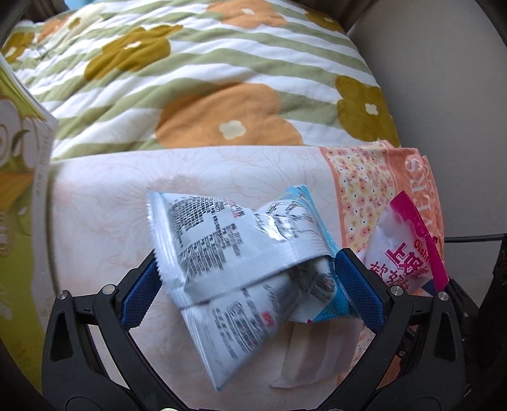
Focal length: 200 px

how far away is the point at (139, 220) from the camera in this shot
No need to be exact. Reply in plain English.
Maybe 124 millimeters.
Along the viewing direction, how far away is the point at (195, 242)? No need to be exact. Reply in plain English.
Approximately 75 millimeters.
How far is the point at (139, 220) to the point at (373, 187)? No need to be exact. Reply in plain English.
They're about 227 millimeters apart.
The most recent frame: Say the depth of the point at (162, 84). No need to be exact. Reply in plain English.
Somewhere near 313 millimeters.
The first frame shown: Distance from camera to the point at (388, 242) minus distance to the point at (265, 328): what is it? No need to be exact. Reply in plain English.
By about 50 millimeters.
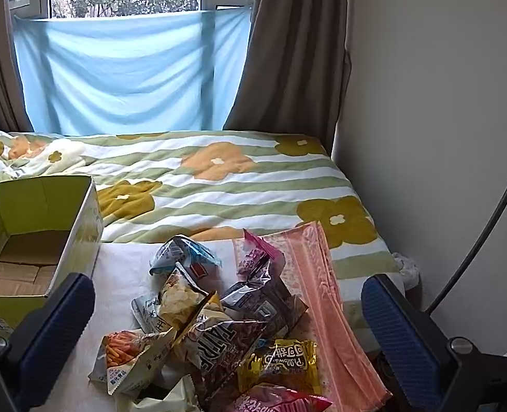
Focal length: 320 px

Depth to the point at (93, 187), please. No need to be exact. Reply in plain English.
The depth is 526 millimeters.
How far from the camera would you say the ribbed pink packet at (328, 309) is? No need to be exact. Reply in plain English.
I'd estimate 467 millimeters.
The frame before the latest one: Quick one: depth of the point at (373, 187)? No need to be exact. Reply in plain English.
Its depth is about 188 millimeters.
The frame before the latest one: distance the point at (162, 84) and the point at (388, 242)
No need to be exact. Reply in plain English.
roughly 426 millimeters
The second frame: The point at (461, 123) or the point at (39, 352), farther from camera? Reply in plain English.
That's the point at (461, 123).
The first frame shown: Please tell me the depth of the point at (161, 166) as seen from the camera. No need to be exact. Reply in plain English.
141 millimeters from the camera.
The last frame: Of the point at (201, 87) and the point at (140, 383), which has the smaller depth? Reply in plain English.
The point at (140, 383).
